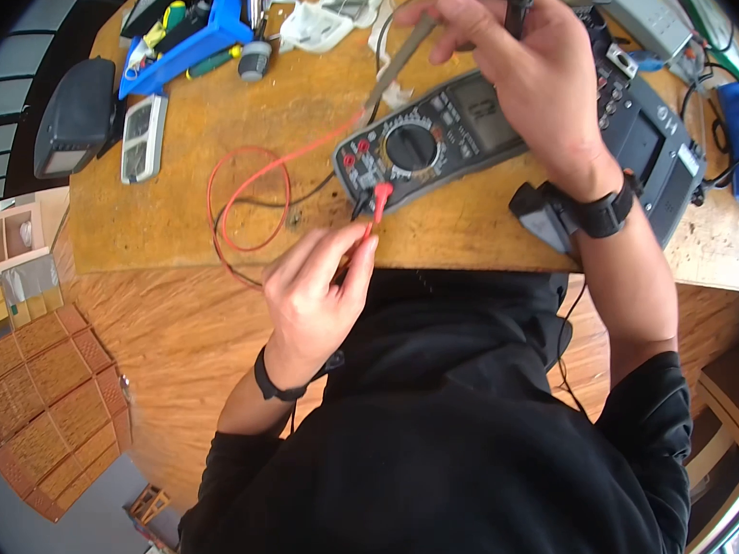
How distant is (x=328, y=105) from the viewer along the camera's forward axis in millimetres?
279

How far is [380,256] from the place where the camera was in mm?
308

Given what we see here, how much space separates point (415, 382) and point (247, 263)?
24.5 cm

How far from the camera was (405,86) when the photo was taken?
0.255m

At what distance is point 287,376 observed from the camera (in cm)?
26.9

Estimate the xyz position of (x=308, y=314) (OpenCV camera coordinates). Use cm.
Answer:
(-4.5, 2.7, 21.2)

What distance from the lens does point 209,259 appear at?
36.6 cm

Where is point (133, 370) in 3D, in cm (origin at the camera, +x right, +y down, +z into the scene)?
(-256.0, 94.3, 229.1)

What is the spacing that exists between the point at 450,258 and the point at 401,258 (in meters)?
0.051

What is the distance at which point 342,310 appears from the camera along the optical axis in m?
0.241

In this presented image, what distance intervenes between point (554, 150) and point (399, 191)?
13.8 cm

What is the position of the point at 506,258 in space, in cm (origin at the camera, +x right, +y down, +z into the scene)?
(13.9, -2.0, 27.6)

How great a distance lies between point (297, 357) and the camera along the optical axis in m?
0.251

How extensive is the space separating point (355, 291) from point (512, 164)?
0.194 metres

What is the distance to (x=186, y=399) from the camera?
1913 mm

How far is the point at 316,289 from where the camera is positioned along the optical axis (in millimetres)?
211
